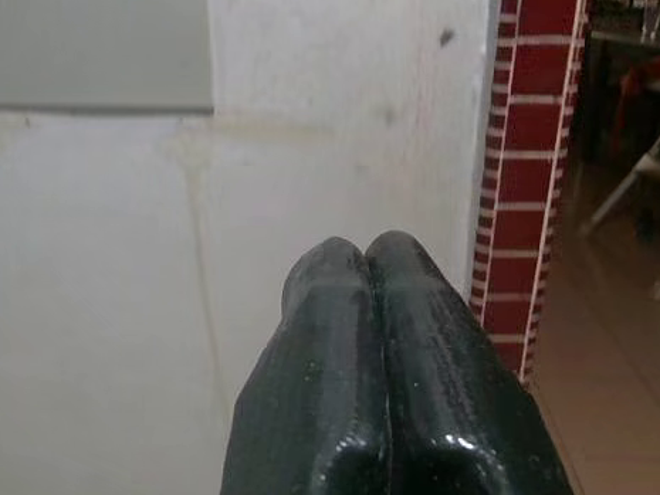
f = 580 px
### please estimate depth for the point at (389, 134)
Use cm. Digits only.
56.2

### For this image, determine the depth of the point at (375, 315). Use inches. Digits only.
3.0

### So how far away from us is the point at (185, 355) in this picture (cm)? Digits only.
68.5

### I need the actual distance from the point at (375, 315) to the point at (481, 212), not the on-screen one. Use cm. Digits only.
50.3

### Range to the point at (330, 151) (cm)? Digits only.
57.4

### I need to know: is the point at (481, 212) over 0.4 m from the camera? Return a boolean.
true

